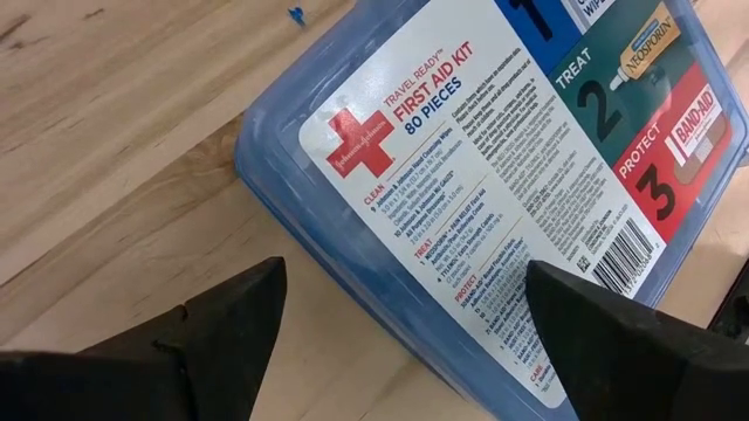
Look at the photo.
Along its own axes, the gripper should go toward the first-aid box at (492, 200) by 0.8 inches to the right and 0.9 inches up.
